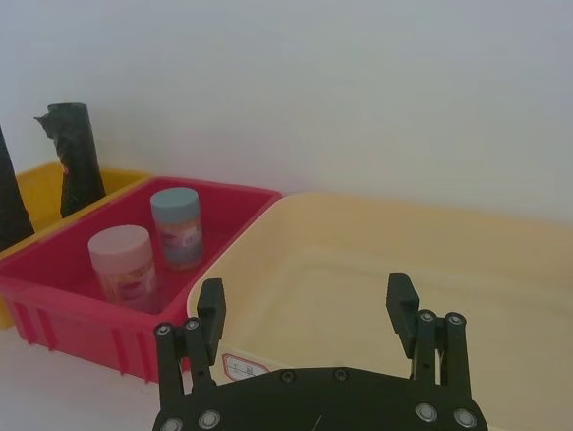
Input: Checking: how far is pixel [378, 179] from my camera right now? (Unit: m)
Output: 0.421 m
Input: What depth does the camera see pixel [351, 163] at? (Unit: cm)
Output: 42.4 cm
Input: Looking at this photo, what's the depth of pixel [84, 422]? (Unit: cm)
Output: 27.4 cm
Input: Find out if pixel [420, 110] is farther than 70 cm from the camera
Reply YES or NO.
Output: NO
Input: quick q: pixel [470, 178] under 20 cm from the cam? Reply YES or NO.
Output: NO
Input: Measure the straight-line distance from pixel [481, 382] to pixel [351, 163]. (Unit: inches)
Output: 9.4 in
